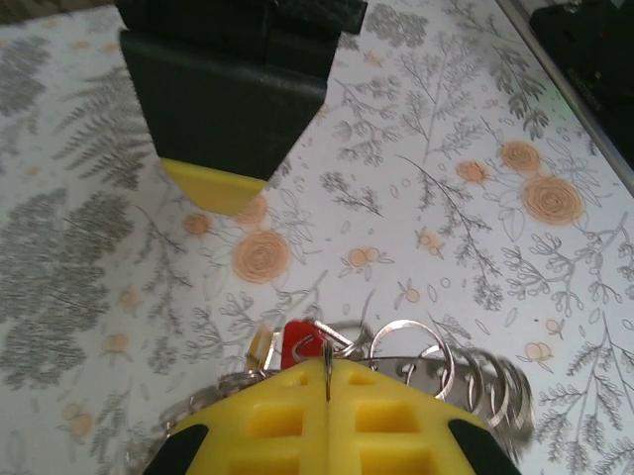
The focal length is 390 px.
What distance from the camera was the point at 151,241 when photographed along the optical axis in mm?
275

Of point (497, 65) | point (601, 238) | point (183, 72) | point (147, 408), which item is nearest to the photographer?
point (183, 72)

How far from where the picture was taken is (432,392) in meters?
0.212

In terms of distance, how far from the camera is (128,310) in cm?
25.2

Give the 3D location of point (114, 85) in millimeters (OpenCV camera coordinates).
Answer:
(-195, -144, 362)

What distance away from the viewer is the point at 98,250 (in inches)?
10.85

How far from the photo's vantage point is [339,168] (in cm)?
29.1

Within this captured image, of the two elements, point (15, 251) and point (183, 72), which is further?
point (15, 251)

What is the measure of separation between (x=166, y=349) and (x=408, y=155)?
0.215 meters

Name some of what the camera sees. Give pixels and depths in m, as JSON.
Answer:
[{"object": "floral worktop", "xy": [416, 179], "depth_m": 0.280}]

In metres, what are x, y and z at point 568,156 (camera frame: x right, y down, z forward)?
(0.181, -0.059, 0.279)

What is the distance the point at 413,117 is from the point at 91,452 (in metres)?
0.312

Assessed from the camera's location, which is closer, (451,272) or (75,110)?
(451,272)

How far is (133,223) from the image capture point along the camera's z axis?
0.934ft

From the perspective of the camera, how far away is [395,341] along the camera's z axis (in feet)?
0.746

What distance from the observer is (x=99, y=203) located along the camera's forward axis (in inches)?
11.67

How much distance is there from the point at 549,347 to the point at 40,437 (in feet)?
0.971
